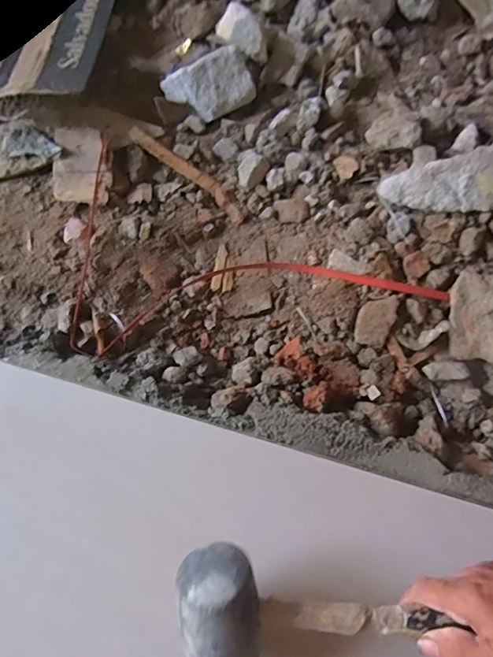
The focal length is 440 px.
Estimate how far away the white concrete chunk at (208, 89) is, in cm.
61.2
